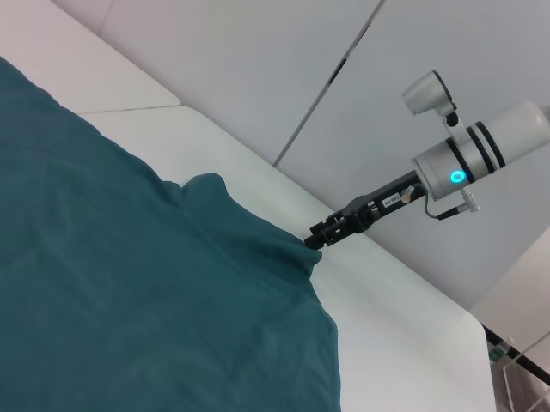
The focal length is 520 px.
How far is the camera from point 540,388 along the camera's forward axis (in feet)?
7.58

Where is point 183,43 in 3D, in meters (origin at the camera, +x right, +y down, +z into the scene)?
(-0.137, -0.265, 0.840)

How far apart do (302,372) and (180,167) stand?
0.31 metres

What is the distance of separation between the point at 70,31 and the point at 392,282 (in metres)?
0.62

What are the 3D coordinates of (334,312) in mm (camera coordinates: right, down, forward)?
(69, 109, 548)

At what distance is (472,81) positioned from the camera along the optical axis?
0.70 metres

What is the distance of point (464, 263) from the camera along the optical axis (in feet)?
2.50

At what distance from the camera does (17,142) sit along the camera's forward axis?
1.579 ft

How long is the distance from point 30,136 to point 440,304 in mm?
563

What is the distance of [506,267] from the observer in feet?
2.44

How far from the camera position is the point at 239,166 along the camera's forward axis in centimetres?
74.5

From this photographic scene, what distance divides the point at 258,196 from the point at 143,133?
16.7 cm

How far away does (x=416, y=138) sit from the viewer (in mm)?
743

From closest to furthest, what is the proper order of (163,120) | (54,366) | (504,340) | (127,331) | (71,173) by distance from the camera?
1. (54,366)
2. (127,331)
3. (71,173)
4. (163,120)
5. (504,340)

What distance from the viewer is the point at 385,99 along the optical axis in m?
0.75

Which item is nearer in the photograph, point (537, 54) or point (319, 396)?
point (319, 396)

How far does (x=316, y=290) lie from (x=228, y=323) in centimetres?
16.1

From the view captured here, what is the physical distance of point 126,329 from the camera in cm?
36.3

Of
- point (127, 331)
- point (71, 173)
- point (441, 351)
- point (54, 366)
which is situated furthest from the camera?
point (441, 351)

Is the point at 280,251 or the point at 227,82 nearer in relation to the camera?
the point at 280,251

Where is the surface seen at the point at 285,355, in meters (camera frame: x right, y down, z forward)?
(0.014, 0.122, 0.434)

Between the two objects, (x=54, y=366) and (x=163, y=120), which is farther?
(x=163, y=120)

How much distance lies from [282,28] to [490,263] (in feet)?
1.49
